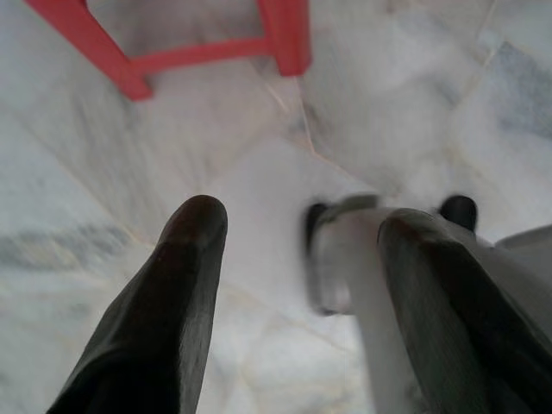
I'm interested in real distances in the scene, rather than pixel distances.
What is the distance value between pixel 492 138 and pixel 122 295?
0.698m

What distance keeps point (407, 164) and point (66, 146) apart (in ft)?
2.026

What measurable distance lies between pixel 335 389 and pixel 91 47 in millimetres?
682

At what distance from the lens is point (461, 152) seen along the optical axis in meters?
0.620

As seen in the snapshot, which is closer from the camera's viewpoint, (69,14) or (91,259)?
(69,14)

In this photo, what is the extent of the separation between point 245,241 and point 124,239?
22.5cm

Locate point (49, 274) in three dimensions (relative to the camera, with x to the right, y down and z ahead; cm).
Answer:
(-43.7, 12.6, 65.8)

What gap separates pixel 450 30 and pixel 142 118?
0.561 metres

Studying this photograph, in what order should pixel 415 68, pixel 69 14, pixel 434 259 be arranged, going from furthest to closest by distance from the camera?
pixel 415 68 → pixel 69 14 → pixel 434 259

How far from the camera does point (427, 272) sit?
0.073 meters

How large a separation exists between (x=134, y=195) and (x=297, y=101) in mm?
339

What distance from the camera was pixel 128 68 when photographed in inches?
19.59

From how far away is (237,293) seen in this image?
0.646m

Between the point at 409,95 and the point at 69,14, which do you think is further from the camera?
the point at 409,95

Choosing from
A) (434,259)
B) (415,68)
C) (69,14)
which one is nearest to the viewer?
(434,259)

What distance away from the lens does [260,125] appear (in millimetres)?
617

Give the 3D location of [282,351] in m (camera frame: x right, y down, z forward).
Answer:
(0.004, 0.269, 0.657)

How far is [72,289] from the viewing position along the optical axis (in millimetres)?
659

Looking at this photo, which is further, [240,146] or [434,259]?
[240,146]

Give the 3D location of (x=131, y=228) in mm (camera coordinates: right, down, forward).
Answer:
(-274, 38, 642)

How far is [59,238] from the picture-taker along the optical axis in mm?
650

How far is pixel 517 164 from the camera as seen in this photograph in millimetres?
618

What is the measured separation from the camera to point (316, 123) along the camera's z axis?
619mm
